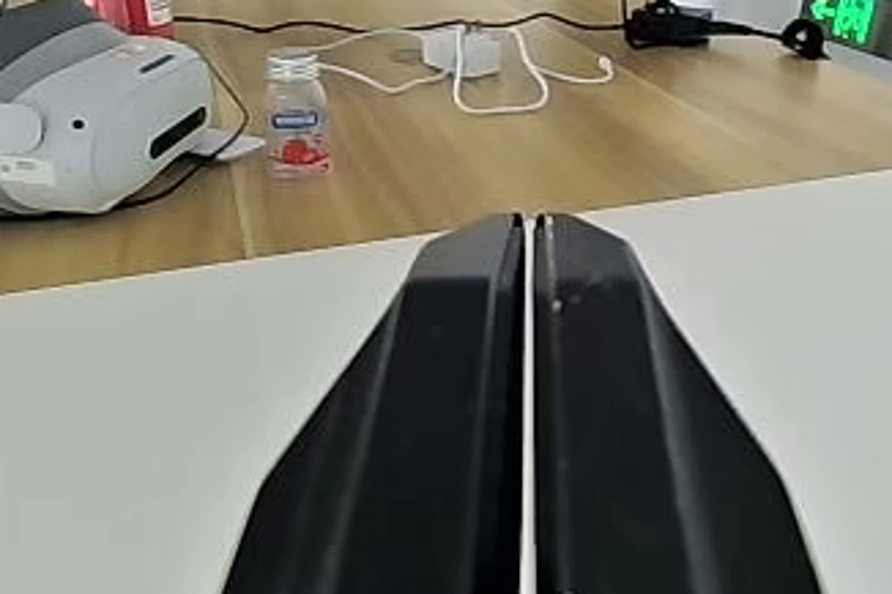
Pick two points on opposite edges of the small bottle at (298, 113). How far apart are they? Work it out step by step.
True span ≈ 7.8 cm
Endpoints: (298, 50), (298, 176)
Span in the image = 176 - 50 = 126 px
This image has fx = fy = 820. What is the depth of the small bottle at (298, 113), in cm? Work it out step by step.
Distance from the camera = focal length · true span / span in the image = 820 · 7.8 / 126 = 50.8 cm
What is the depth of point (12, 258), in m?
0.41
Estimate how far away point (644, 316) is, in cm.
7.1
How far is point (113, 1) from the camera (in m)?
0.61
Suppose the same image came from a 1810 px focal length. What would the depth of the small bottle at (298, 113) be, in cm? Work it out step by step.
Distance from the camera = focal length · true span / span in the image = 1810 · 7.8 / 126 = 112.0 cm
